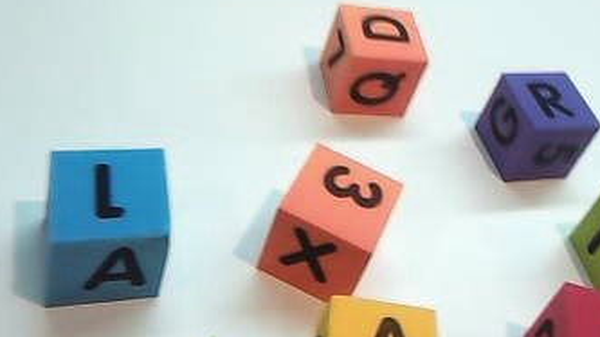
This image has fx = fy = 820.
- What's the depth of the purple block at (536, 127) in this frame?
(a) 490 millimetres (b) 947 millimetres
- (a) 490 millimetres
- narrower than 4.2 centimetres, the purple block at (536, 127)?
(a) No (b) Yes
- (a) No
